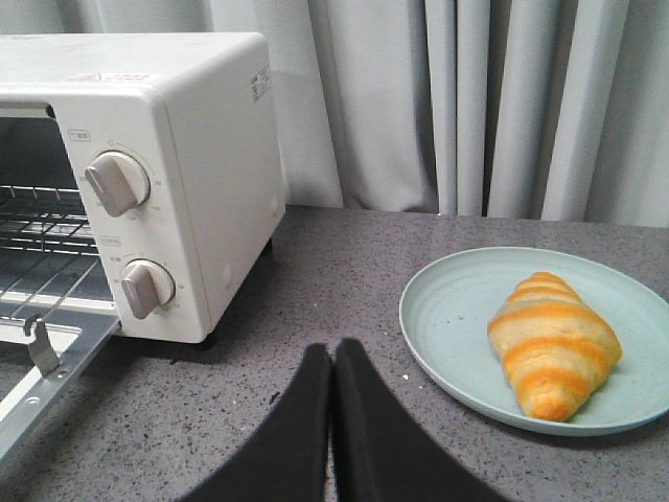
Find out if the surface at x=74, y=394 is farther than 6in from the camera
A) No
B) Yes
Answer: B)
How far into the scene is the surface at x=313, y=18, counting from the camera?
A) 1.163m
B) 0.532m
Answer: B)
